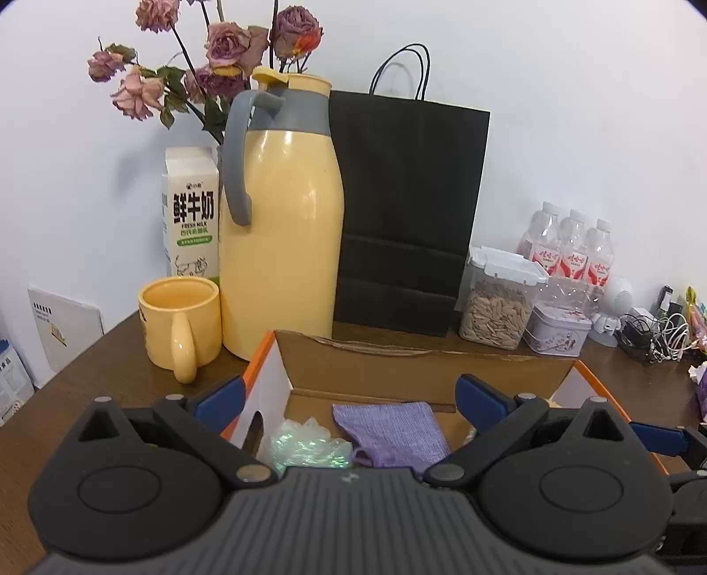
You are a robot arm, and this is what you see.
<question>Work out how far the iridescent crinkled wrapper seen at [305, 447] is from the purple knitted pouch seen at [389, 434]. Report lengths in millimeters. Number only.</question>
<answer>100</answer>
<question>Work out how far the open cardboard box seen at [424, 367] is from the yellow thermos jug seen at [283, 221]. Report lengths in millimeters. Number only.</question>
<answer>192</answer>
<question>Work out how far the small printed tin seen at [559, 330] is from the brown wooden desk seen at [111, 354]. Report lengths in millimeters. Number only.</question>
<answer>622</answer>
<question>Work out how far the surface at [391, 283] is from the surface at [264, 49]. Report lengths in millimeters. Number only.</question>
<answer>356</answer>
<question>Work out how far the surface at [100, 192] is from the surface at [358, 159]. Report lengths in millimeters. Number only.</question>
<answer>608</answer>
